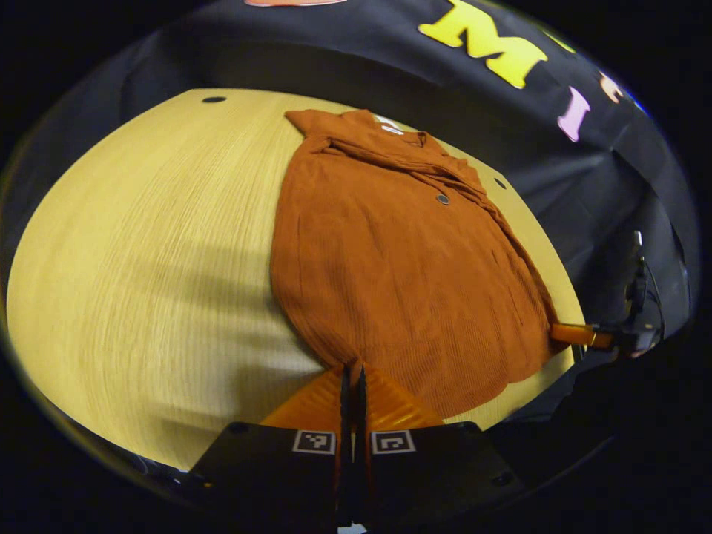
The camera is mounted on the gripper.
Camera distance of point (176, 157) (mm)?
181mm
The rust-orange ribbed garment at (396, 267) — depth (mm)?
212mm
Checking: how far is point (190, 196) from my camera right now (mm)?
166mm
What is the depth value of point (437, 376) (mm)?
164mm
